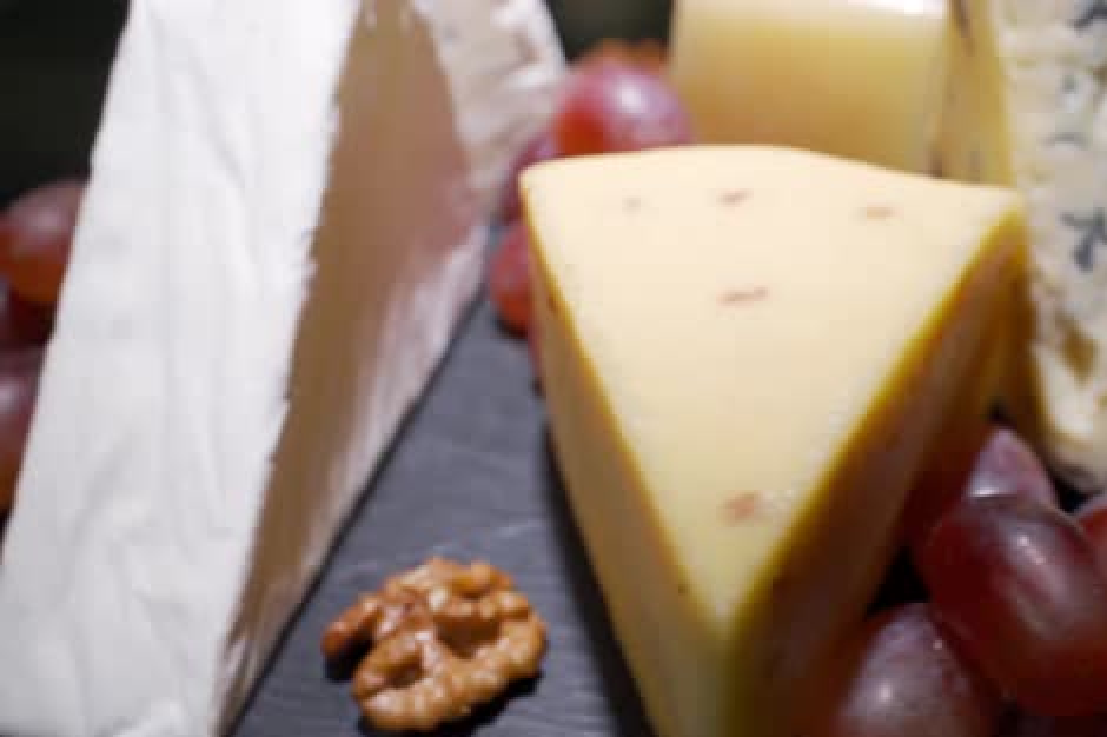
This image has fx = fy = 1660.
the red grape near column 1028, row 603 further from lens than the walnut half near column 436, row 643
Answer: no
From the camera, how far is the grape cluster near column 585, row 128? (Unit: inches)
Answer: about 9.7 inches
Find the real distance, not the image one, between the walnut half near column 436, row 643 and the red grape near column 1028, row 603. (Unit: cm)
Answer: about 7.4 centimeters
